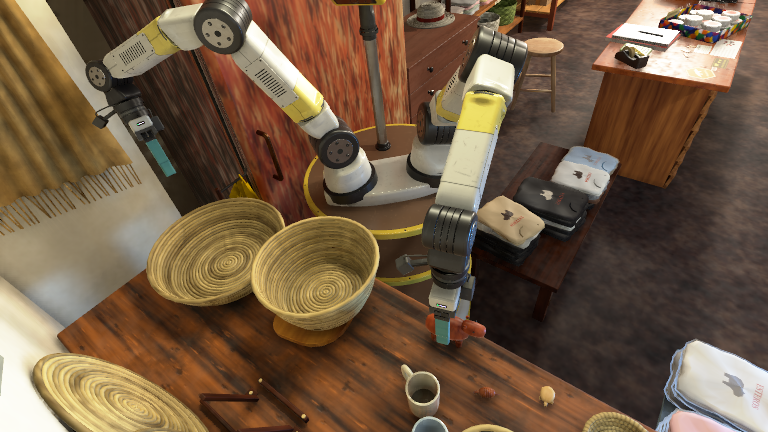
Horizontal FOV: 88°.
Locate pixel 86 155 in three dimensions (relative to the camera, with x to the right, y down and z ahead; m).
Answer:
(-0.817, -0.166, 1.105)

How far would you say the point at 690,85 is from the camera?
182.2cm

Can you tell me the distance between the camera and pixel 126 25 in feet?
4.004

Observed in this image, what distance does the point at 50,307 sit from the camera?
1.226m

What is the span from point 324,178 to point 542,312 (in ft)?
3.922

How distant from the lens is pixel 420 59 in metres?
2.302

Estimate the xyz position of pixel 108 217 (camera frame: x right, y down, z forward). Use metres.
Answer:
(-0.869, 0.005, 1.269)

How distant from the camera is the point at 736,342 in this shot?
1710mm

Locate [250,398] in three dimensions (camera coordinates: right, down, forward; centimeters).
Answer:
(-26.0, 35.5, 78.4)

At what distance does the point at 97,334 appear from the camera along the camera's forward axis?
3.153ft

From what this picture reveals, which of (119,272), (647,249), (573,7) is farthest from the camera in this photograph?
(573,7)

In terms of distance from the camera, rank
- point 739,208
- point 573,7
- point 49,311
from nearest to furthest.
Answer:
point 49,311
point 739,208
point 573,7

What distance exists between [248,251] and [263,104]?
0.477m

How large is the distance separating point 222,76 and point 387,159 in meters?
0.536

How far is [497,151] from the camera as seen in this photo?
9.282 ft

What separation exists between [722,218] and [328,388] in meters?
2.424

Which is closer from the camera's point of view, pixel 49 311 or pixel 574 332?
pixel 49 311

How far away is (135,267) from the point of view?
1403 mm

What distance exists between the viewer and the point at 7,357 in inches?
22.06

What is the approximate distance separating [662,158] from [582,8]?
311.7cm

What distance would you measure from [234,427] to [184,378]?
0.563 feet

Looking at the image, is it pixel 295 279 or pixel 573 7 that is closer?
pixel 295 279

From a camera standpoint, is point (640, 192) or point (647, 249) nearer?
point (647, 249)
